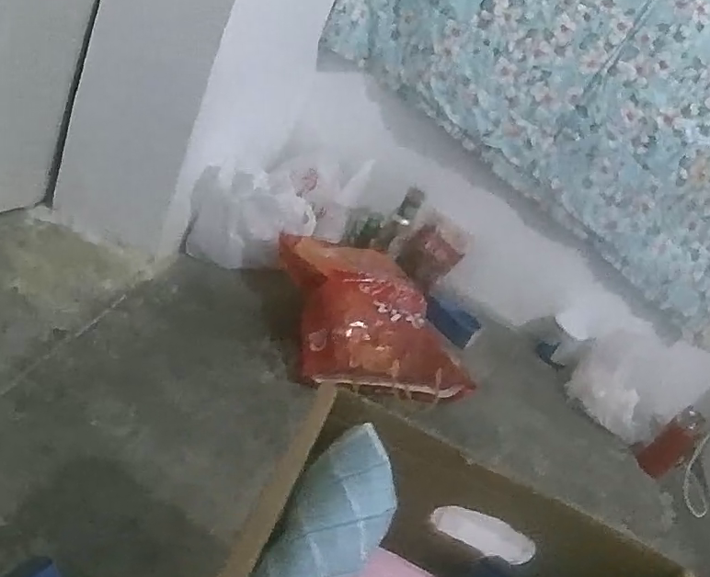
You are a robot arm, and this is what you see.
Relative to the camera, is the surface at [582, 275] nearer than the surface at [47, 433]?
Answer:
Nope.
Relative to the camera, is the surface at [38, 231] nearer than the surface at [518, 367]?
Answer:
Yep.
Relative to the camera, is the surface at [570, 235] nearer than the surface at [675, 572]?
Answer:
Nope.
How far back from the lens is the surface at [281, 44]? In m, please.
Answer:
1.48
